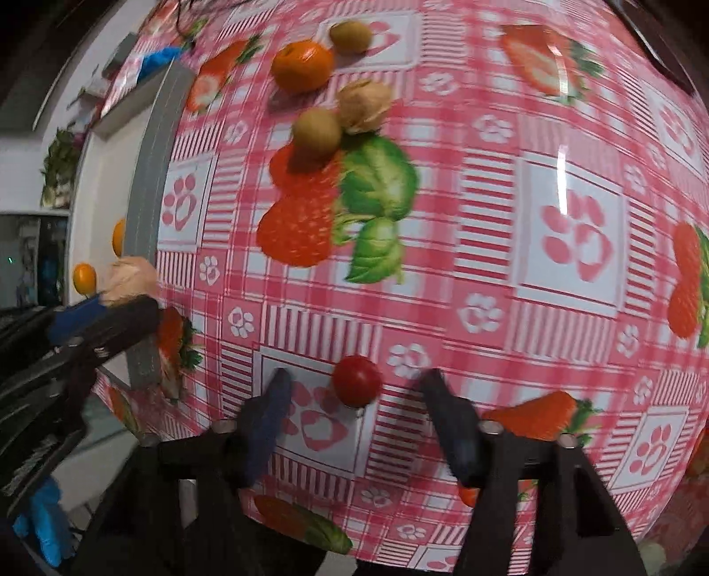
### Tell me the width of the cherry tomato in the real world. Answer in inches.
1.0

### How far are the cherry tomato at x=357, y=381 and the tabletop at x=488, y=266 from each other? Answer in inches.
3.1

